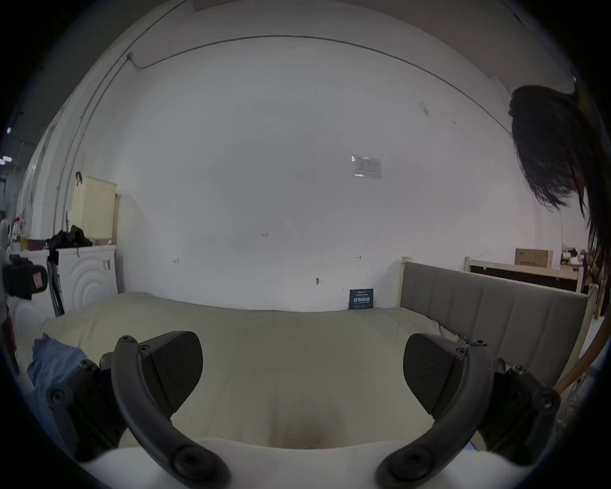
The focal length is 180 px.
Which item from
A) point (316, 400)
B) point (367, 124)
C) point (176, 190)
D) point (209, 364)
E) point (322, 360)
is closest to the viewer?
point (316, 400)

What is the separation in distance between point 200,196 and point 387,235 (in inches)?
51.50

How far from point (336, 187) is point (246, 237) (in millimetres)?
669

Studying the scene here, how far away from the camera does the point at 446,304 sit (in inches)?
26.26

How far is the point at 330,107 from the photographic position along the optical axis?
44.25 inches

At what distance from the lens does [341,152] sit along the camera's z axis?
114.4 cm

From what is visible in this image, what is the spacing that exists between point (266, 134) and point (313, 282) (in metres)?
1.055

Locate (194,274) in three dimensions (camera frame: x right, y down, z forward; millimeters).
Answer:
(-750, 200, 1060)

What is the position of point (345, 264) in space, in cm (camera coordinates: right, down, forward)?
(26.0, 12.8, 116.2)

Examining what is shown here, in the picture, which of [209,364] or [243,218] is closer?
[209,364]

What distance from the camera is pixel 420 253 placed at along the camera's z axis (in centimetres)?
122.4

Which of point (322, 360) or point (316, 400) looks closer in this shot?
point (316, 400)

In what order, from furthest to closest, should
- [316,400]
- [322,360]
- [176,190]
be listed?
[176,190]
[322,360]
[316,400]

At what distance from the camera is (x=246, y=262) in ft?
3.593

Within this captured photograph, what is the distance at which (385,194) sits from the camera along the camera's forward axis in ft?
3.886

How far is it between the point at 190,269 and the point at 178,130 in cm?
108.6

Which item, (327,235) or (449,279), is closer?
(449,279)

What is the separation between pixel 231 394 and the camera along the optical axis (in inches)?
14.07

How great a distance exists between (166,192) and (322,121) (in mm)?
1248

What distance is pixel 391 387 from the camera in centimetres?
38.9

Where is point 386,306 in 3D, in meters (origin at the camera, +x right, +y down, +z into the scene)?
(0.588, 0.450, 1.193)

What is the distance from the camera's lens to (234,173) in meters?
1.073

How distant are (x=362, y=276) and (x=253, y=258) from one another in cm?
72.3
